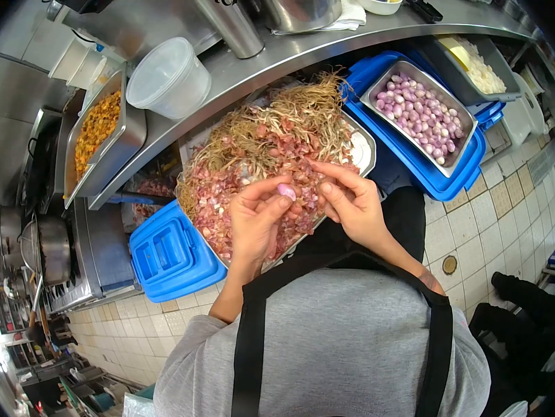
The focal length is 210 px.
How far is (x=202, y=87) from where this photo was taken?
12.78 inches

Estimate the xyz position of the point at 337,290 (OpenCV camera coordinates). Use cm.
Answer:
(7.2, 9.5, 23.3)

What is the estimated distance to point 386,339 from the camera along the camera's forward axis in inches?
6.65

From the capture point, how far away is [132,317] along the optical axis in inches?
59.06

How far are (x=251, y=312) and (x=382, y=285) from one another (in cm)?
15.9

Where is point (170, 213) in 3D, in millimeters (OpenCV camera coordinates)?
(-367, 17, 674)

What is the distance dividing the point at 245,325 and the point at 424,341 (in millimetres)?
196

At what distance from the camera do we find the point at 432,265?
910mm

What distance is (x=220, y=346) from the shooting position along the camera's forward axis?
0.621 feet

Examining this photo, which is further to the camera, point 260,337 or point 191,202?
point 191,202

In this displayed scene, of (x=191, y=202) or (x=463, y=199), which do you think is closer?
(x=191, y=202)

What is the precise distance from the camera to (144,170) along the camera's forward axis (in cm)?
126.9

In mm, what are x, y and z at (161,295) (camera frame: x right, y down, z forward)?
(-449, 336, 693)

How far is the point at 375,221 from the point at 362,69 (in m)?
0.559

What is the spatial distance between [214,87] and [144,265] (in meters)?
0.709

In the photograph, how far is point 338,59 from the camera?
675 millimetres

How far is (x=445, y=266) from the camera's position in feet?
2.884

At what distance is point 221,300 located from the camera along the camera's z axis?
0.330m

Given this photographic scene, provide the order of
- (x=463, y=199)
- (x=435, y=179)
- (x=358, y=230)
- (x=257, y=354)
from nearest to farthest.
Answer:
(x=257, y=354), (x=358, y=230), (x=435, y=179), (x=463, y=199)

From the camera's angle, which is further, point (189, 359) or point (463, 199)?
point (463, 199)

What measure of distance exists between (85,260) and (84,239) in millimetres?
86

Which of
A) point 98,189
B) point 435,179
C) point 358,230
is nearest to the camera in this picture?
point 358,230

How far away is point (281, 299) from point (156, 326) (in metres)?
1.733
